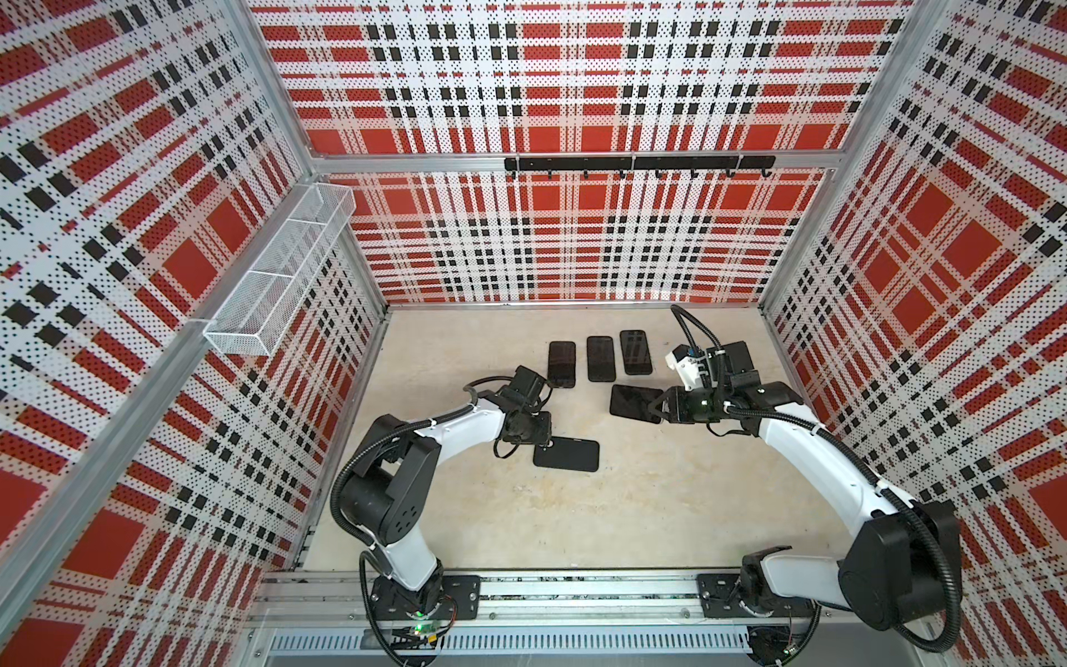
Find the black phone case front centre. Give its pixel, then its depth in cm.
(601, 363), 110.3 cm
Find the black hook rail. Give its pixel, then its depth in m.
(512, 165), 0.895 m
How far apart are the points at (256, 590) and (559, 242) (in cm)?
100.0
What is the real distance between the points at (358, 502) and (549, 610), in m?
0.454
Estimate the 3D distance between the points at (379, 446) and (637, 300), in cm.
96.3
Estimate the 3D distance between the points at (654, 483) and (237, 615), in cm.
81.3
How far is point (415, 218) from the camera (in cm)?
104.6
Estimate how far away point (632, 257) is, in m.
1.174
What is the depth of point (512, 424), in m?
0.692
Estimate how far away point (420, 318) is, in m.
1.205
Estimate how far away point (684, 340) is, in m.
0.754
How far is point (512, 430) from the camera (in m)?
0.701
